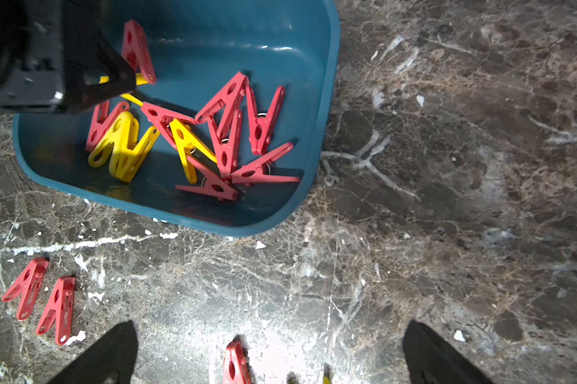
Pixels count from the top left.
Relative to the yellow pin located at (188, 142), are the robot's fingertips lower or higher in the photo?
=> lower
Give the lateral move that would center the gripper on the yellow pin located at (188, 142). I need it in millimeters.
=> left 71mm
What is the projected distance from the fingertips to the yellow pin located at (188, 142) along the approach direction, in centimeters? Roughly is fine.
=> about 16cm
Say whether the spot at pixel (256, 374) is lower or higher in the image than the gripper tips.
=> lower
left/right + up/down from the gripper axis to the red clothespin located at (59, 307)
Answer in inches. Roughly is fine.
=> left 8in and down 5in
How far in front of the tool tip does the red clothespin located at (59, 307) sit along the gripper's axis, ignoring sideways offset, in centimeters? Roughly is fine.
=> about 11cm
